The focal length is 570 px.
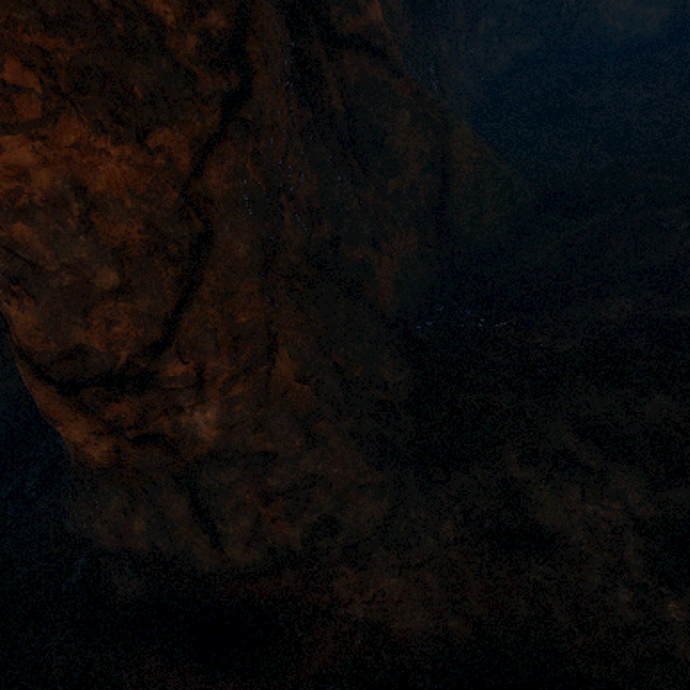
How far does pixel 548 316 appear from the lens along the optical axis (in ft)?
13.3

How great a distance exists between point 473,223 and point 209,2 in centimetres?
284

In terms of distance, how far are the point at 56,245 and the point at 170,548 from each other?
1712 mm

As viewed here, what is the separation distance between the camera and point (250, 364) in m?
2.72

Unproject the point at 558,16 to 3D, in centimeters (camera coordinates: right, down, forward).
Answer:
(304, -463, 916)

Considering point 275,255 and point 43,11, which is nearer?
point 43,11

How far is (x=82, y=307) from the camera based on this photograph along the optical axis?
8.16 feet

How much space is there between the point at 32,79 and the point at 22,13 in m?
0.20

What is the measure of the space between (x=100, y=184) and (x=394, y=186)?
9.49ft

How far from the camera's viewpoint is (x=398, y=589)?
8.59ft

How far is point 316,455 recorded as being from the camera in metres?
2.92

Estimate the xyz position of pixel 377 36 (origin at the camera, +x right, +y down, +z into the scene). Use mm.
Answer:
(220, -2248, 4616)

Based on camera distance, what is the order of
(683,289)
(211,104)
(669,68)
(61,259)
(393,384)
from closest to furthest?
(61,259), (211,104), (393,384), (683,289), (669,68)

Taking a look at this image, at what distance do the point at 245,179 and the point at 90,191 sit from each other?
2.83 feet

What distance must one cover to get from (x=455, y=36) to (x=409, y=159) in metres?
3.86

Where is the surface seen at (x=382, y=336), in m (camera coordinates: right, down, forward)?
(0.22, -0.03, 3.51)

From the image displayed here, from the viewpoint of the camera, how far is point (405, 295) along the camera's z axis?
4.53 metres

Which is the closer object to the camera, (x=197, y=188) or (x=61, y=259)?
(x=61, y=259)

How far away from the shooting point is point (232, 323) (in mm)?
2683

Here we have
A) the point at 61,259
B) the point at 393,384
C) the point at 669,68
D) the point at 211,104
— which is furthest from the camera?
the point at 669,68

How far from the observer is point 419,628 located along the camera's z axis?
2.46 m

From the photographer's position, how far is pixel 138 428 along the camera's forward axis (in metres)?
2.68

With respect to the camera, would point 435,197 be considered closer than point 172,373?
No
